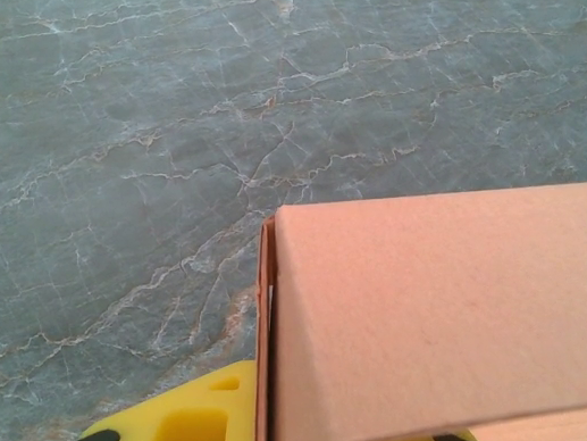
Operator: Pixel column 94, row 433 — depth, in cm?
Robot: 6.2 cm.
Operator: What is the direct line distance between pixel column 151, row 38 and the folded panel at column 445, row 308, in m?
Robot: About 0.242 m, straight-line.
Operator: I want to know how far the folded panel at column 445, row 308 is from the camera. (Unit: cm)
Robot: About 5.9 cm.
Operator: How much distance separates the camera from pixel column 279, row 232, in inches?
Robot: The camera is 2.7 in from pixel column 279, row 232.
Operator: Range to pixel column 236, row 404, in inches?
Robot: The camera is 2.8 in from pixel column 236, row 404.
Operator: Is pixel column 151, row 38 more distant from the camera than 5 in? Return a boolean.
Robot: True
